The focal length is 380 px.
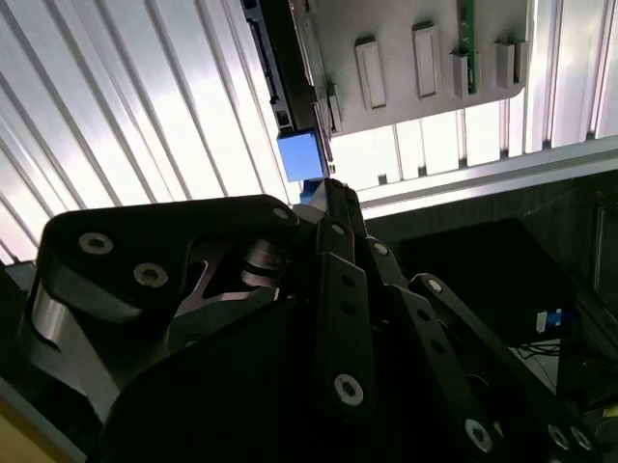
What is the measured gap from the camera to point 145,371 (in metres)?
0.062

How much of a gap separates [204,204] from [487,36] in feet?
1.009

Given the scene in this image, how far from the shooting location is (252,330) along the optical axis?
0.078 metres

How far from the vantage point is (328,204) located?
143 millimetres

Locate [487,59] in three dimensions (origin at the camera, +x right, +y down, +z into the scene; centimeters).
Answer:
(14.9, -14.2, 31.6)

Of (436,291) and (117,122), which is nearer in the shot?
(436,291)

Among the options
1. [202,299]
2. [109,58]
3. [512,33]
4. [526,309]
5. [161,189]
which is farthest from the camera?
[526,309]

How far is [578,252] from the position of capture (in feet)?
4.583

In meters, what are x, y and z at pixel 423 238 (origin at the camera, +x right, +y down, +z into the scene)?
(0.423, 0.034, 1.403)

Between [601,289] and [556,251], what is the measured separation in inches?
7.31

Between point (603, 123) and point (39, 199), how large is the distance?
0.569 meters

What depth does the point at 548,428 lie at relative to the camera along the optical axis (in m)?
0.080

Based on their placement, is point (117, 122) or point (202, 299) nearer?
point (202, 299)

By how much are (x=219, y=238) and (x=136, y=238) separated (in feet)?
0.071

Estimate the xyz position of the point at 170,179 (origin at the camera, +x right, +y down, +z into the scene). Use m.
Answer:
(-0.142, -0.051, 0.394)

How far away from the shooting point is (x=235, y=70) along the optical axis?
0.335 m

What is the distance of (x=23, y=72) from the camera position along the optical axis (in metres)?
0.337

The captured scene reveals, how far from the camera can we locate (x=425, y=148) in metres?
0.369

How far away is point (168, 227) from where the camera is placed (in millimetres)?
91

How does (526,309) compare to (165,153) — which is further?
(526,309)

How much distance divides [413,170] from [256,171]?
15.8 cm

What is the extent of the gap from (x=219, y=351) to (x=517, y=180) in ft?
1.295

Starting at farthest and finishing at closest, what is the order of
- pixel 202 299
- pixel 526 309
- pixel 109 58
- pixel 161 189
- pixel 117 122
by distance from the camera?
pixel 526 309 > pixel 161 189 > pixel 117 122 > pixel 109 58 > pixel 202 299
